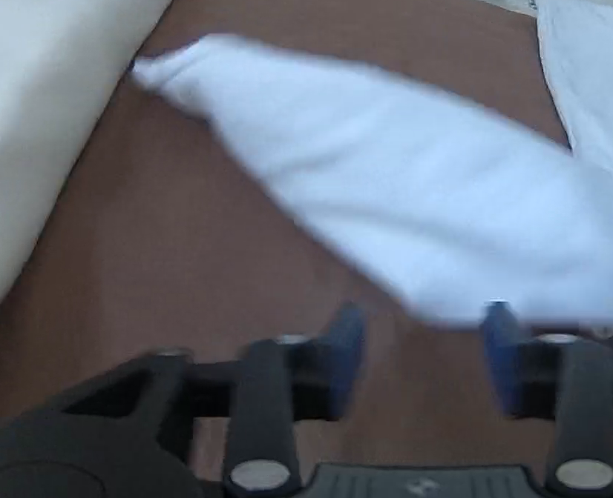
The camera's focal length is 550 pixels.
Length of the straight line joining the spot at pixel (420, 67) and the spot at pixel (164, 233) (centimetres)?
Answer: 21.1cm
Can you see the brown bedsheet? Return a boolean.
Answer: true
